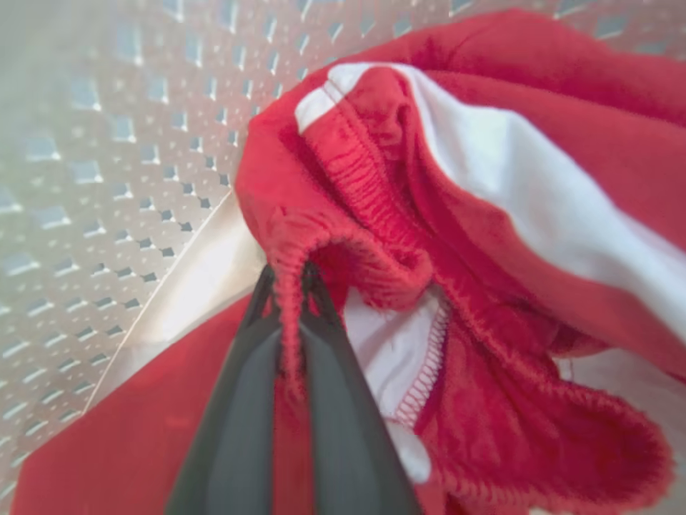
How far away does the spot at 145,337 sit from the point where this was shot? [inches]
5.6

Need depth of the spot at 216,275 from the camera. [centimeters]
15.4

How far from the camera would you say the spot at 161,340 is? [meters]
0.146

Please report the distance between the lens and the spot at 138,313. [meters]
0.137

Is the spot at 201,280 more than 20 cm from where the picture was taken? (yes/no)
no

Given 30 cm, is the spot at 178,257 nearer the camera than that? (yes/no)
yes

